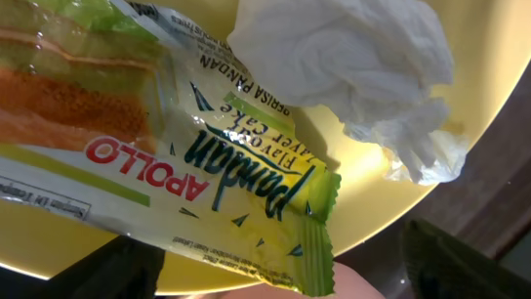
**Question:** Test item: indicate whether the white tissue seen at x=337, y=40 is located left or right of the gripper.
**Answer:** right

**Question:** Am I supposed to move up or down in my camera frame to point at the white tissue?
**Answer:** up

